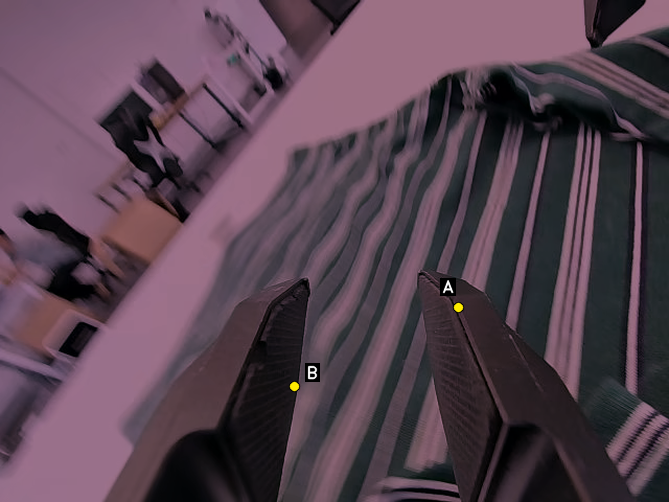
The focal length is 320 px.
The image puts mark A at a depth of 71 mm.
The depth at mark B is 82 mm.
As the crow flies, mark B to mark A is 46 mm.
